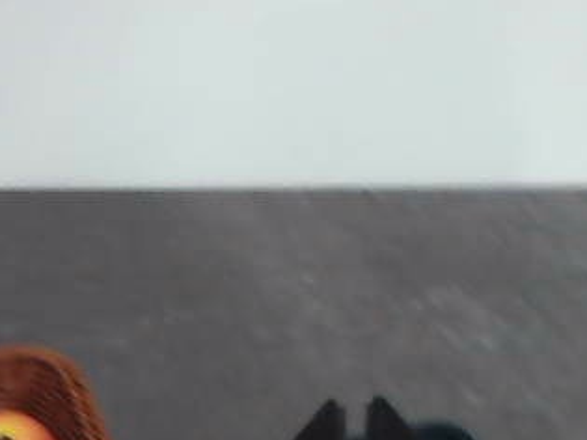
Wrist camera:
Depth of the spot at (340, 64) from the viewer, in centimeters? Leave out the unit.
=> 87.5
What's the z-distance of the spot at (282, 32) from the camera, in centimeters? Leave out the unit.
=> 82.7
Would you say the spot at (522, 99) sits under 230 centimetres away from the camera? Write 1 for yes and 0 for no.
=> 1
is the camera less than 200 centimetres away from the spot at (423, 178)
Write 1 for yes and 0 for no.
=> 1
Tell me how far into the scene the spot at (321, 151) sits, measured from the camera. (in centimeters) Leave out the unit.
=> 93.6
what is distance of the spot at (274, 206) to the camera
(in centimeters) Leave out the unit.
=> 91.0
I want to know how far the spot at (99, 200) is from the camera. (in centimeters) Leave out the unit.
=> 83.9
